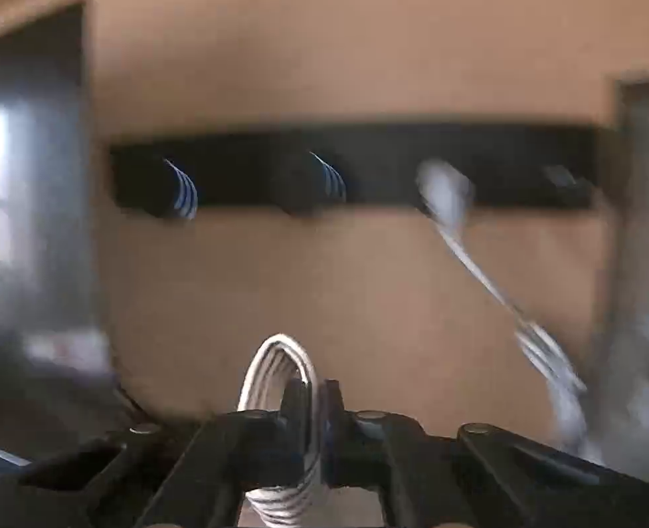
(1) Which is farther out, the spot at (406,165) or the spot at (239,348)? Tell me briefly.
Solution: The spot at (239,348), it's more distant.
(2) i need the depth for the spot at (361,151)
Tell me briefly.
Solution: About 40.4 centimeters.
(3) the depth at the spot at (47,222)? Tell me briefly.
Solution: 30.9 centimeters, roughly.
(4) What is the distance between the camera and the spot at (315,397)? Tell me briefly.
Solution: 11.2 centimeters, roughly.
